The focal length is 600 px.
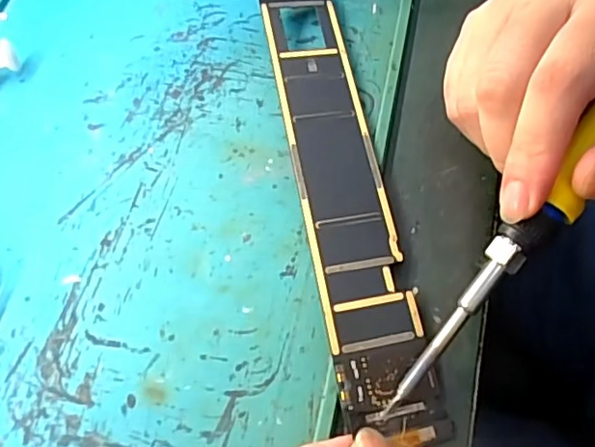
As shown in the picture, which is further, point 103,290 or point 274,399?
point 103,290

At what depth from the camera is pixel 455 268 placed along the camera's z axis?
235mm

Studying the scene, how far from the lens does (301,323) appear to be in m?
0.234

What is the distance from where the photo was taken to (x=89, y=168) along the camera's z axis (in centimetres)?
27.4

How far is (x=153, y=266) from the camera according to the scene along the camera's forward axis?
25.2 centimetres

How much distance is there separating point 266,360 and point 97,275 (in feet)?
0.256

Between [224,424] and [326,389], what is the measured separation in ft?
0.124

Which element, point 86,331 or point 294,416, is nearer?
point 294,416

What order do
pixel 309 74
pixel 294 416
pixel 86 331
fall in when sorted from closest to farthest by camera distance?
pixel 294 416, pixel 86 331, pixel 309 74

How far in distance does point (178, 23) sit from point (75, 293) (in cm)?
14.0

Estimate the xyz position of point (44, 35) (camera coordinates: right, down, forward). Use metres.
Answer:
(-0.125, -0.095, 0.310)

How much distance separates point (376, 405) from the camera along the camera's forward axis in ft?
0.701

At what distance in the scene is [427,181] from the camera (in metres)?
0.253

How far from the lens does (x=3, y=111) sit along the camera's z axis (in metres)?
0.293

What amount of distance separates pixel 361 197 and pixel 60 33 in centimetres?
17.9

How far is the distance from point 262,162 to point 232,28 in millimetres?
80

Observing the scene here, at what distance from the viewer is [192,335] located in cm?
23.8

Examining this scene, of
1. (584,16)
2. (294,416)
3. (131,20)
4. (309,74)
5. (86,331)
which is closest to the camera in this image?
(584,16)

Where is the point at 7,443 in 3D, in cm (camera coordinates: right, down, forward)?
(-10.0, 7.6, 23.1)

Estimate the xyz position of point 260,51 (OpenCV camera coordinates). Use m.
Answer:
(-0.018, -0.084, 0.290)

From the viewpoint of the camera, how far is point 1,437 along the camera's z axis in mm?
233

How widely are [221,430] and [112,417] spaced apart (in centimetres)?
4.0

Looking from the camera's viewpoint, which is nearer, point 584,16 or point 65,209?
point 584,16
